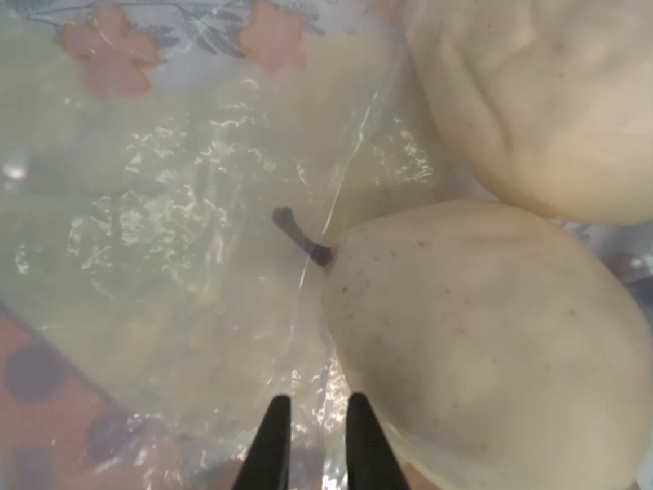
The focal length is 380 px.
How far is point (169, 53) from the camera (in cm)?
12.5
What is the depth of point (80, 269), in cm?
12.3
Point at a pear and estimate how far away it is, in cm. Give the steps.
Position in the image: (497, 346)
Endpoints: (361, 390), (612, 275)
Span in the image = √((612 - 361)² + (390 - 275)²) = 276 px
True span ≈ 7.2 cm
Depth = focal length × true span / span in the image = 380 × 7.2 / 276 = 9.9 cm
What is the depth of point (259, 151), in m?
0.13
